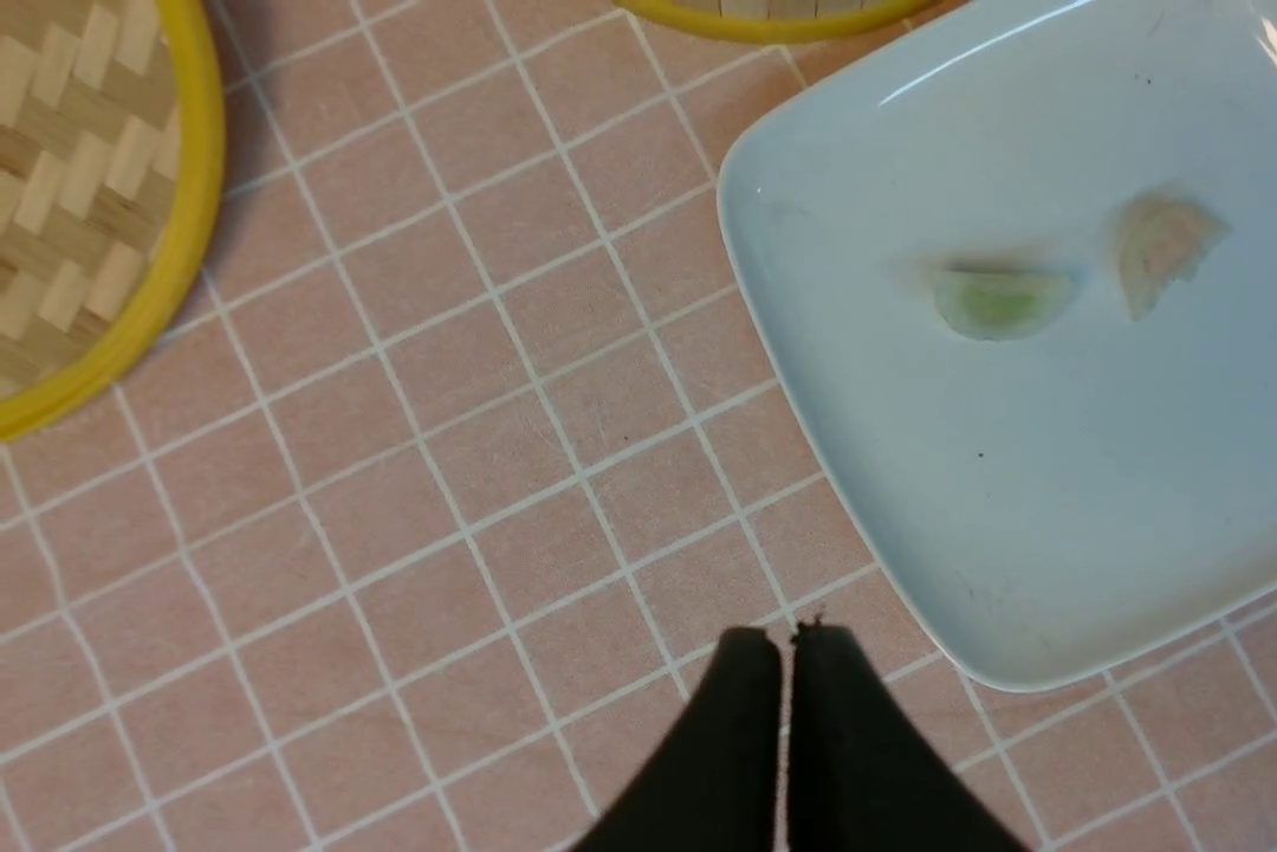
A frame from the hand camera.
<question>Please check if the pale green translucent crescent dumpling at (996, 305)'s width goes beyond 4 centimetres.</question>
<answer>nope</answer>
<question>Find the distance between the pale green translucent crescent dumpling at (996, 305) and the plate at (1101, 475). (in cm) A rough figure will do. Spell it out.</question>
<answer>seven centimetres</answer>
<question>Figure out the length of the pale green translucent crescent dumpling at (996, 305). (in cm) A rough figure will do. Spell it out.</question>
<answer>five centimetres</answer>
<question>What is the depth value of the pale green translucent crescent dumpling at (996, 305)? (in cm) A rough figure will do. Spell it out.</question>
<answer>thirty-nine centimetres</answer>
